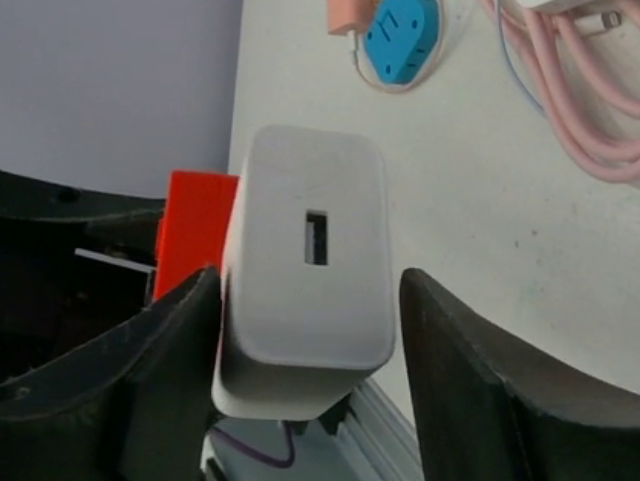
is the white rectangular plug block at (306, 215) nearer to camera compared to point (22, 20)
Yes.
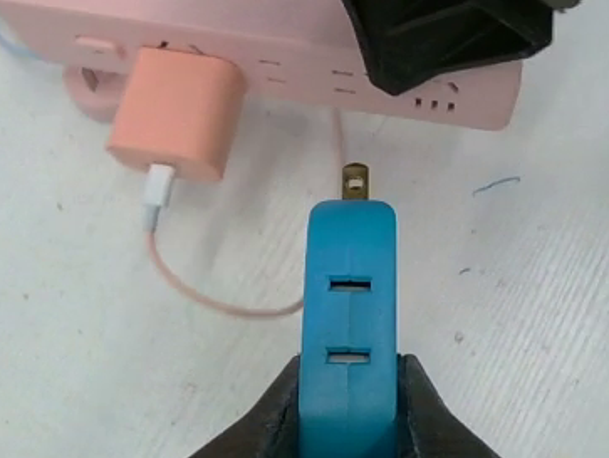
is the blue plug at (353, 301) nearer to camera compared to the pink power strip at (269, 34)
Yes.
